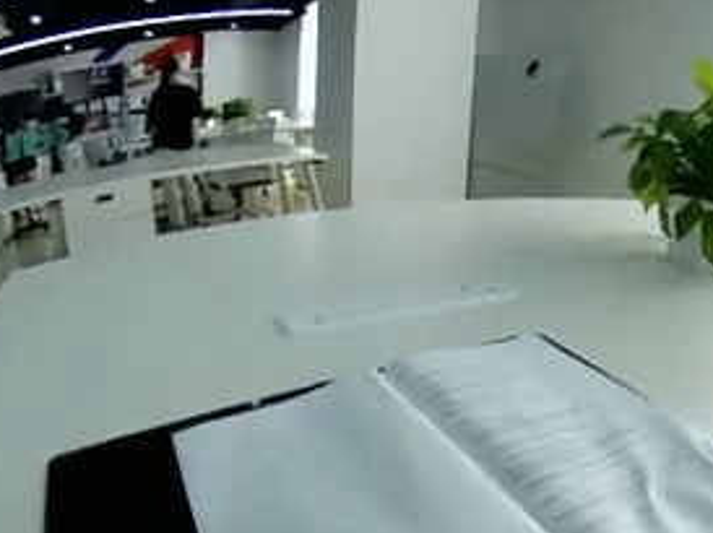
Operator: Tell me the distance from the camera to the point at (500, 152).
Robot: Approximately 369 cm
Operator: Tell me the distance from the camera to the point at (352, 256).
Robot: Approximately 87 cm
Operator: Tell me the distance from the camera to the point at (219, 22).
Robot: Approximately 639 cm
